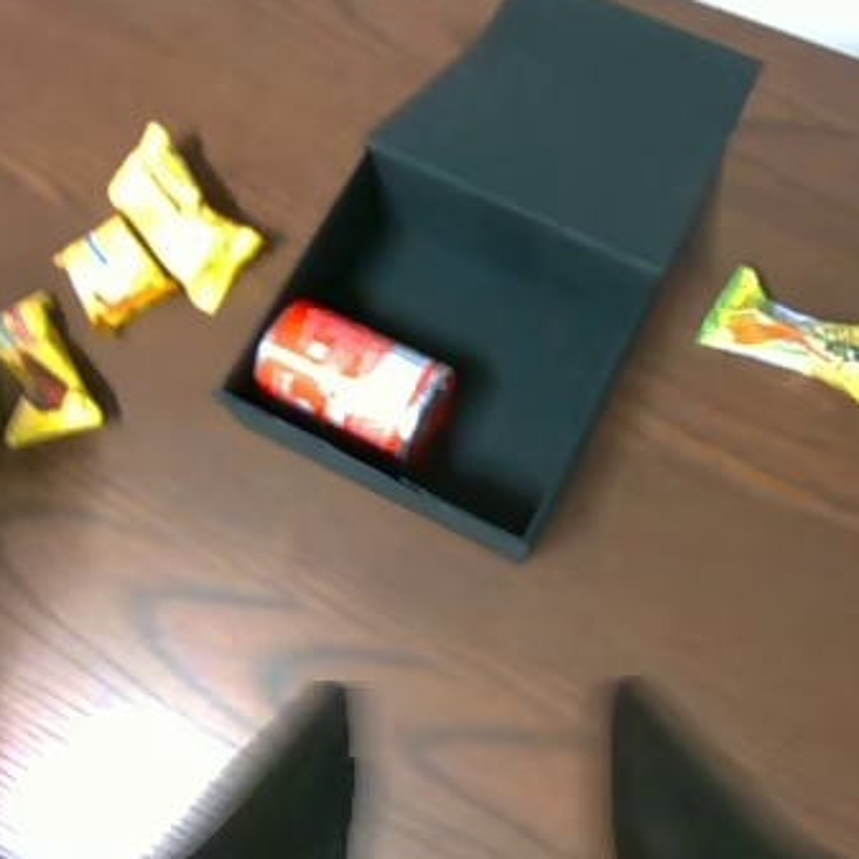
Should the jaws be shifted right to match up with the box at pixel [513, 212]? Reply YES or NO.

YES

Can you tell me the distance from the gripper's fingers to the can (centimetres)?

39.5 centimeters.

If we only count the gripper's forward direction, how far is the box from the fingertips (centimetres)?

I'd say 43.6 centimeters.

